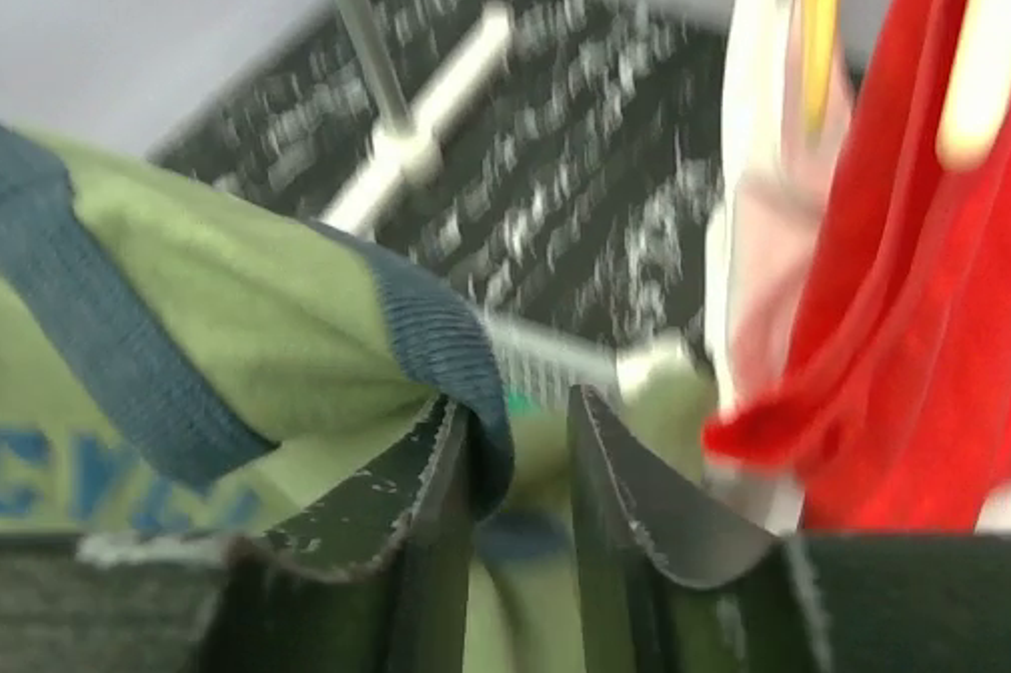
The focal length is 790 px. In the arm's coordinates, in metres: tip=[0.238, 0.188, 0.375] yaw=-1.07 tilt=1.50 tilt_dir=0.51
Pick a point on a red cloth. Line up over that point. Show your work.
Red cloth: at (905, 409)
Going straight down, the gripper lands at: (523, 399)
Error right in the image ≈ 0.124 m
Error up in the image ≈ 0.076 m
Image right, in the arm's axes = (cos(yaw), sin(yaw)) = (cos(-1.07), sin(-1.07)) = (0.480, -0.877)
Image up, in the arm's axes = (-sin(yaw), cos(yaw)) = (0.877, 0.480)
Move = error right · image right + error up · image up = 0.124 · (0.480, -0.877) + 0.076 · (0.877, 0.480) = (0.126, -0.072) m
Goal = tip + move = (0.238, 0.188) + (0.126, -0.072) = (0.364, 0.116) m
Length of the move = √(0.126² + (-0.072)²) = 0.145 m
Lined up to begin with (within 0.02 m)? 0.145 ≥ 0.02, so no
